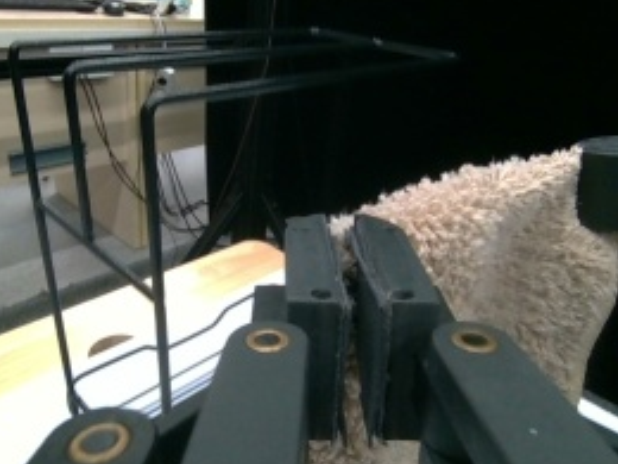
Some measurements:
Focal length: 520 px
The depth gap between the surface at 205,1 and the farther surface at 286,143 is 0.27 metres.
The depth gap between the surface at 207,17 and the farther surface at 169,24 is 0.21 metres.
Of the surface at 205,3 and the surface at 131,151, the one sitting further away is the surface at 131,151.
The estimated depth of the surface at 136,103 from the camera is 1.52 metres.
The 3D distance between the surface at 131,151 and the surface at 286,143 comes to 0.48 metres.
